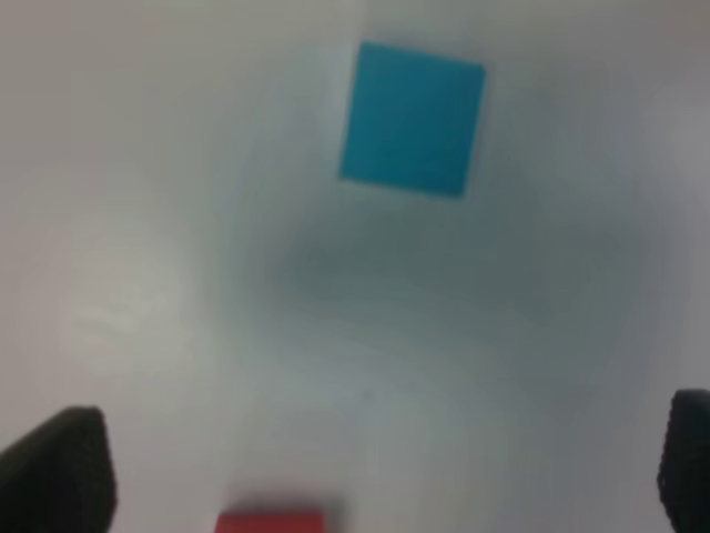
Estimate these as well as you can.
depth to the surface at (515, 50): 24.5 cm.
measured distance the surface at (653, 413) to the surface at (577, 283): 5.9 cm.
depth of the surface at (577, 283): 25.3 cm.
estimated 3D distance, the surface at (515, 50) to the surface at (429, 238): 7.4 cm.
the surface at (470, 27) camera depth: 24.3 cm.
the surface at (656, 378) camera distance: 25.8 cm.
